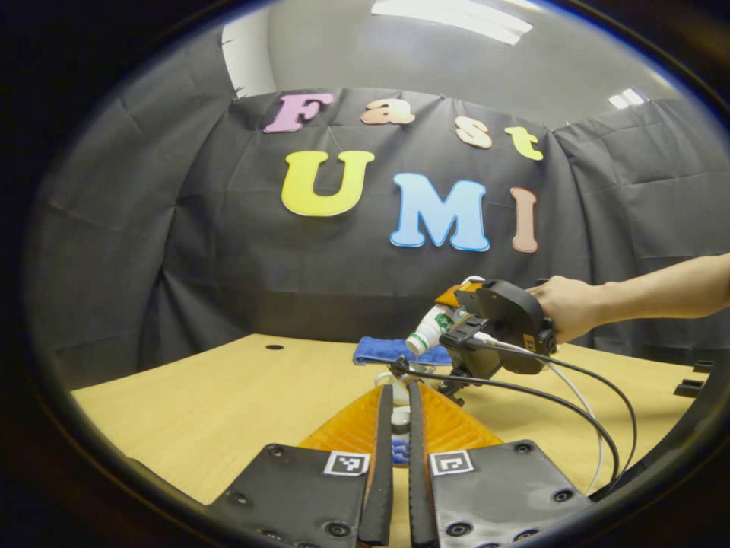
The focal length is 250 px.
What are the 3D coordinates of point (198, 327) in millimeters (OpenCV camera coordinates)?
(-661, 226, 763)

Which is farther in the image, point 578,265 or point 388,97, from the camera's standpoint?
point 388,97

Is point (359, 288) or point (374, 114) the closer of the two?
point (359, 288)

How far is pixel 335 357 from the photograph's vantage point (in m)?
0.65

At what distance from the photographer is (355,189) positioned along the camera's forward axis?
867mm

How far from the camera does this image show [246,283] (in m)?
0.80

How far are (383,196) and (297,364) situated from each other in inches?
27.74

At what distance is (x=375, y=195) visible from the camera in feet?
2.85

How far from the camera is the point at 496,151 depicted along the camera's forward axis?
92.5cm

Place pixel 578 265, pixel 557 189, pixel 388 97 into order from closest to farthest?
pixel 578 265, pixel 557 189, pixel 388 97

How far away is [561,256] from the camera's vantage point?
2.656ft

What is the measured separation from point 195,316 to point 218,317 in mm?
110

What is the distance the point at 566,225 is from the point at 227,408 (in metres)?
1.37

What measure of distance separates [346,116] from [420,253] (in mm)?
853

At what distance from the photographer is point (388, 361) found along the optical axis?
617mm

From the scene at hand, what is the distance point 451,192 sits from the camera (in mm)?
867

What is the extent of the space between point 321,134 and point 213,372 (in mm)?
1083

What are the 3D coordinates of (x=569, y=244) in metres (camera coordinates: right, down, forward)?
(0.908, -0.161, 0.798)

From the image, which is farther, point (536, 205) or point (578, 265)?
point (536, 205)

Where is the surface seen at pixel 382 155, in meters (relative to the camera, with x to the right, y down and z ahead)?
(0.060, -0.562, 0.903)

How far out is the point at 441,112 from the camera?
3.175 ft

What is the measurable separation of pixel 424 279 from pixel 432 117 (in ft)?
3.10

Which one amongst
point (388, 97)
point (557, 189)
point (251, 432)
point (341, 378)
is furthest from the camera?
point (388, 97)
